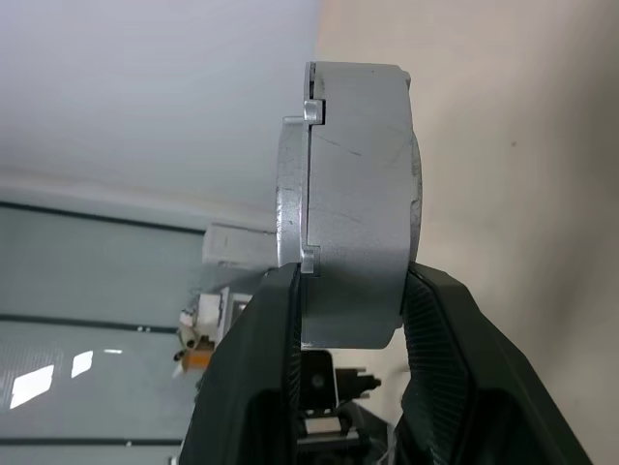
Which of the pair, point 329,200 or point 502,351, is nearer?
point 502,351

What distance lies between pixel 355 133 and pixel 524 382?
64 mm

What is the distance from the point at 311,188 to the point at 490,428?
0.06 meters

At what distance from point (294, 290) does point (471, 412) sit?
3.8 centimetres

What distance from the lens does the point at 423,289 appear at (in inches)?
3.13

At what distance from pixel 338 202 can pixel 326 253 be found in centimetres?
1.2

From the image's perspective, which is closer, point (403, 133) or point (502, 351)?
point (502, 351)

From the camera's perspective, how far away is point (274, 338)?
6.6 centimetres

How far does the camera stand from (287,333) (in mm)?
67

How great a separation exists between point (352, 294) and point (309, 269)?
0.041 ft

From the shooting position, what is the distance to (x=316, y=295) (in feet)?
0.30

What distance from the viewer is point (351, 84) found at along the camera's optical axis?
0.338 ft

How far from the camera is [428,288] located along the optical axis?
0.254 ft

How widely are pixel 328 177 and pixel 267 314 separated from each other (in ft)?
0.12

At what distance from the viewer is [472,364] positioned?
63 millimetres

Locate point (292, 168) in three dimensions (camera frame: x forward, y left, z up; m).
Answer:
(0.098, 0.003, 0.016)

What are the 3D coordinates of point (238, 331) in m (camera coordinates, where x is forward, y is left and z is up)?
(0.070, 0.012, -0.018)

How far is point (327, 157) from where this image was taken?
9.4 centimetres

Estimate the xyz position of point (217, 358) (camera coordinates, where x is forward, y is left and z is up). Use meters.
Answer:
(0.066, 0.015, -0.022)

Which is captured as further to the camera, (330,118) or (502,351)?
(330,118)

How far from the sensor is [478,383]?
61 millimetres
